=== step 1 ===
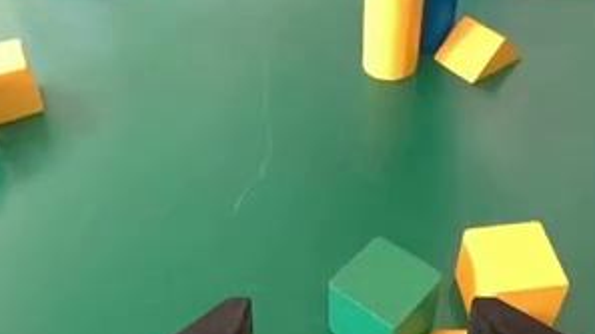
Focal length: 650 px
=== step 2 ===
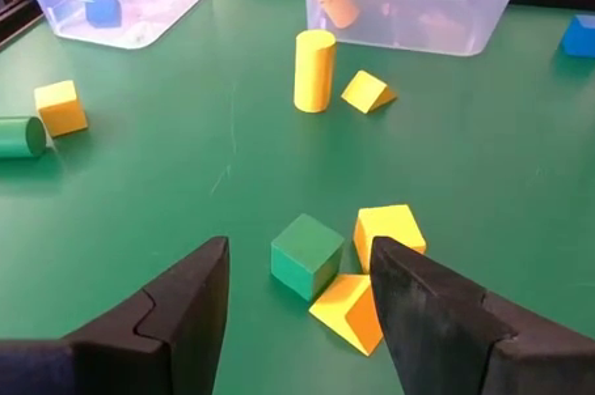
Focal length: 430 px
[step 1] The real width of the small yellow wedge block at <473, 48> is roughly 34 mm.
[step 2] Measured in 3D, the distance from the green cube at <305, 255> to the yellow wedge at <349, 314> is 37 mm.
